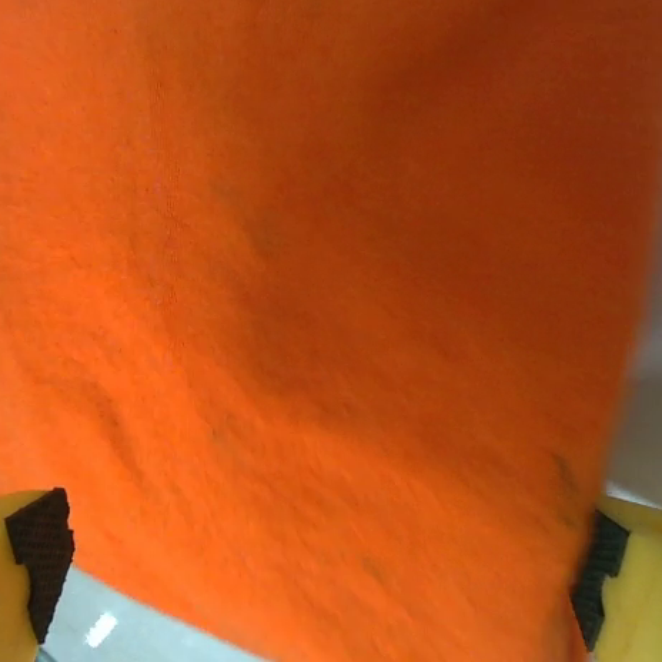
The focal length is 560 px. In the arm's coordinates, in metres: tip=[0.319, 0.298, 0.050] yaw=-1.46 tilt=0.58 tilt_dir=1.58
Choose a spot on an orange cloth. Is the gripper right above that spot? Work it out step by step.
Orange cloth: at (263, 263)
Spot straight below the gripper: (386, 440)
Offset right in the image ≈ -0.029 m
Offset up in the image ≈ 0.032 m
Image right, in the arm's axes = (cos(yaw), sin(yaw)) = (cos(-1.46), sin(-1.46)) = (0.111, -0.994)
Image up, in the arm's axes = (-sin(yaw), cos(yaw)) = (0.994, 0.111)
Move = offset right * image right + offset up * image up = -0.029 * (0.111, -0.994) + 0.032 * (0.994, 0.111) = (0.029, 0.032) m
Goal = tip + move = (0.319, 0.298) + (0.029, 0.032) = (0.348, 0.330) m
Distance to move = sqrt(0.029^2 + 0.032^2) = 0.043 m
Lined up (within 0.02 m)? 0.043 >= 0.02, so no
